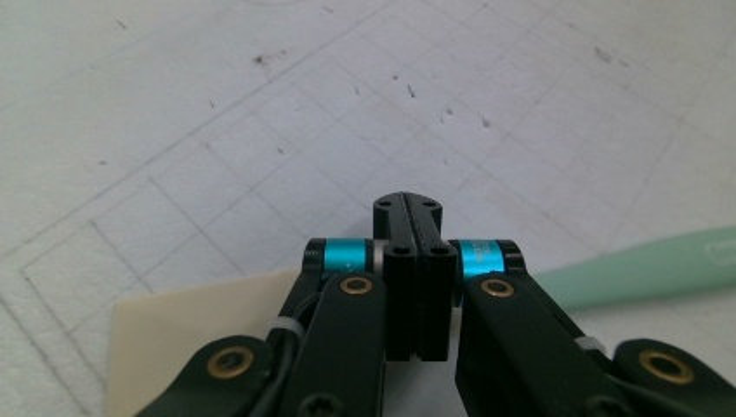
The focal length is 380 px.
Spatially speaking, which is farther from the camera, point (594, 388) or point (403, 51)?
point (403, 51)

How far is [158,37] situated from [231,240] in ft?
0.311

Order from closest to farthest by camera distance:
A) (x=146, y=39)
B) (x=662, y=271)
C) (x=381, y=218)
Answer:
(x=381, y=218)
(x=662, y=271)
(x=146, y=39)

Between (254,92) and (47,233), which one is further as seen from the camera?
(254,92)

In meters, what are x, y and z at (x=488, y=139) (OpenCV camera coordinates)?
(0.044, -0.025, 0.137)

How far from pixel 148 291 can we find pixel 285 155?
2.24 inches

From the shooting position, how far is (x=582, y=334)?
0.063 meters

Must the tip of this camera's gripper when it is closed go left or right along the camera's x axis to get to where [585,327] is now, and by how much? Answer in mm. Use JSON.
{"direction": "right", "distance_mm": 53}

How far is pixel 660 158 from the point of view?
0.461 ft

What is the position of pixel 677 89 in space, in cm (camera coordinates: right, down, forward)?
(13.3, -5.1, 16.0)

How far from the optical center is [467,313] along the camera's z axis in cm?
6.8

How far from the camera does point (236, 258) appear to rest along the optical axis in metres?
0.108

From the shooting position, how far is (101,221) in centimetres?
10.9

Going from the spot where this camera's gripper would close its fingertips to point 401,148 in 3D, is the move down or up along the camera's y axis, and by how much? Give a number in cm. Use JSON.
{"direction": "up", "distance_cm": 2.8}

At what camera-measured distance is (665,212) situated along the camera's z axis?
12.9 centimetres

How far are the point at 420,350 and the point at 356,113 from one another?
0.088 metres

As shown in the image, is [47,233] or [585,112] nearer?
[47,233]

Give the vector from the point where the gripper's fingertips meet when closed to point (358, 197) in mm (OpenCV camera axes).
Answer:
(-13, -11, 8)

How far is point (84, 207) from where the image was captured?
111mm

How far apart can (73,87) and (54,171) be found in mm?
35

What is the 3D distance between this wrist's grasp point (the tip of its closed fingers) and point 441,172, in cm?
2.9

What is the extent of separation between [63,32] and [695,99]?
0.256 meters

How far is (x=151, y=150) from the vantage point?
12.2 cm

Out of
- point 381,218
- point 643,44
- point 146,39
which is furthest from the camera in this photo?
point 643,44

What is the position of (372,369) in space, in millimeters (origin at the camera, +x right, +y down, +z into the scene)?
(1, 21, 50)

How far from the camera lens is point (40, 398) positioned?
3.45 inches

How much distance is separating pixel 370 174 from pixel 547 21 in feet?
0.400
